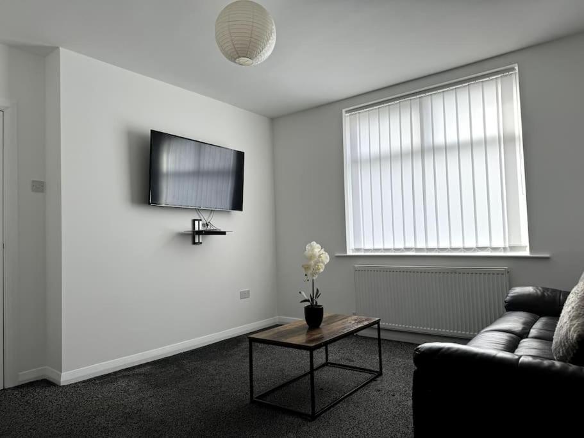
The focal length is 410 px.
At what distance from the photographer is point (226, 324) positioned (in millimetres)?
4555

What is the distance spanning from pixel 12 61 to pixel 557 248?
4.70 metres

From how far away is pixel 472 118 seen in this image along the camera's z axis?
3.84m

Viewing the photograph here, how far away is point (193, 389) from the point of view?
2943mm

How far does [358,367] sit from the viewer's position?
3232mm

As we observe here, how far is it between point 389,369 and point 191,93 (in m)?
3.35

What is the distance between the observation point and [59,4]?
8.95 ft

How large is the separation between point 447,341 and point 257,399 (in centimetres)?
212

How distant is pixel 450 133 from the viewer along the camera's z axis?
3.96m

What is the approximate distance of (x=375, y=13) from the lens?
2.93 m

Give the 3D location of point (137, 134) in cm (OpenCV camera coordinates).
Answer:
(-147, -80, 384)

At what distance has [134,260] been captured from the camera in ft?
12.2

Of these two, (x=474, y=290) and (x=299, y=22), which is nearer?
(x=299, y=22)

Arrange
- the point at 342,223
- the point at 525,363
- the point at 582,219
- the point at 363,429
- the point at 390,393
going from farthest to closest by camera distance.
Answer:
the point at 342,223 → the point at 582,219 → the point at 390,393 → the point at 363,429 → the point at 525,363

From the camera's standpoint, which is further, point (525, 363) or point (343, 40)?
point (343, 40)

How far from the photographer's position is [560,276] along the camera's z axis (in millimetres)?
3322

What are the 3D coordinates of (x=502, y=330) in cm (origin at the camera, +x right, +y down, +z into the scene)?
(129, 68, 248)

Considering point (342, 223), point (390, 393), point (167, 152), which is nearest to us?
point (390, 393)

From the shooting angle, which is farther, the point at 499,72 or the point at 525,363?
the point at 499,72

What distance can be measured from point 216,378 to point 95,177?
197 cm

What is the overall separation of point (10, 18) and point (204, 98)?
1.94m

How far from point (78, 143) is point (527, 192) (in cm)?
385

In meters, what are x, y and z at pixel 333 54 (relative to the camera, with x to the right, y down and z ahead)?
(0.37, -1.44, 3.57)
